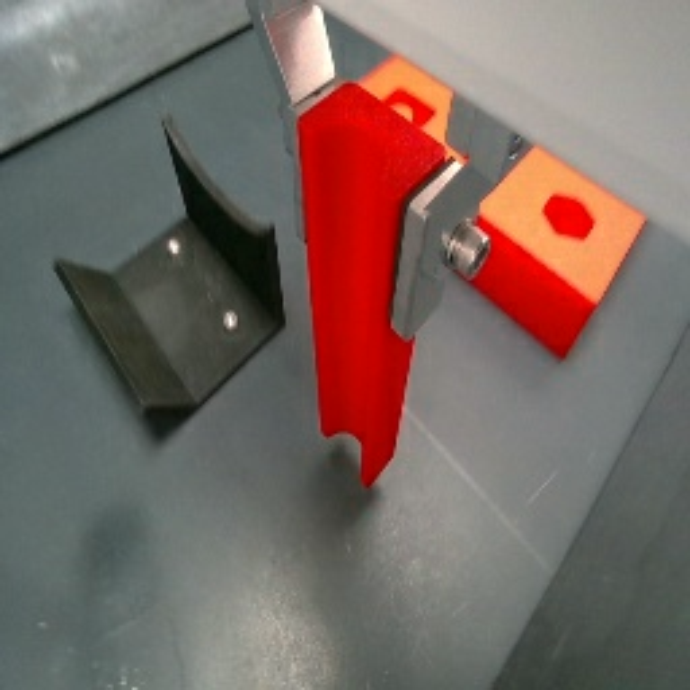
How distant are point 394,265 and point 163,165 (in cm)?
33.0

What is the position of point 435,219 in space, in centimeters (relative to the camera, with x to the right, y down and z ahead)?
(2.6, -2.5, 11.0)

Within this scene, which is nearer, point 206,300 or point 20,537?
point 20,537

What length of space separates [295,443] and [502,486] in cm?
13.2

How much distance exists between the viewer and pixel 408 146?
0.119m

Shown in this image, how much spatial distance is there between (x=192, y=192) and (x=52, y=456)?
165mm

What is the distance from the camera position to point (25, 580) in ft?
0.766

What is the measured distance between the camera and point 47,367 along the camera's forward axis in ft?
0.962

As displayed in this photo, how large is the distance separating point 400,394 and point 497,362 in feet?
0.460

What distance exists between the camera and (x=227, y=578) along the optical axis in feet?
0.775

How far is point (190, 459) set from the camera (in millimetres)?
266

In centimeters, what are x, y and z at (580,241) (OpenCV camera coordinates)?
(16.5, -5.4, 28.4)

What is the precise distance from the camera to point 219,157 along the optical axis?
39.5 centimetres

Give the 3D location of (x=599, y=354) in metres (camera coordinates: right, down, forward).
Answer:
(0.192, 0.004, 0.305)

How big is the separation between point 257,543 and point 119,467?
0.096 metres

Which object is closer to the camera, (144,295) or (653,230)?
(144,295)

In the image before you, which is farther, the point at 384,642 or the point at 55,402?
the point at 55,402

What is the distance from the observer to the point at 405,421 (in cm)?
28.0

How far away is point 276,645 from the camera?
0.727 feet

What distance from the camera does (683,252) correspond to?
1.154 feet

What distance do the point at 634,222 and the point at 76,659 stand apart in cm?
39.9

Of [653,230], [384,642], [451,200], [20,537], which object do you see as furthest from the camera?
[653,230]

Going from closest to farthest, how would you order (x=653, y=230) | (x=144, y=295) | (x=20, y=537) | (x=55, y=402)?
(x=20, y=537) → (x=55, y=402) → (x=144, y=295) → (x=653, y=230)
